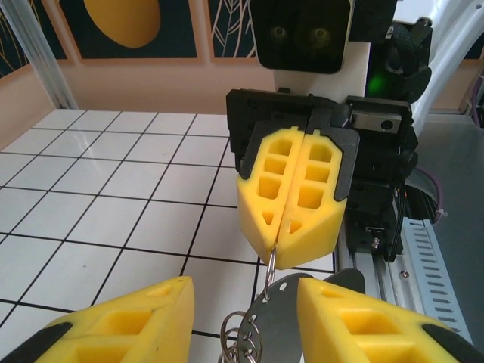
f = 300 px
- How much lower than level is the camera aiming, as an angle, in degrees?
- 42°
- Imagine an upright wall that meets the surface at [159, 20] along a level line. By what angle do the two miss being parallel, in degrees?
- 1°
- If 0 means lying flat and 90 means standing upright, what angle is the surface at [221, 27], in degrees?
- 88°
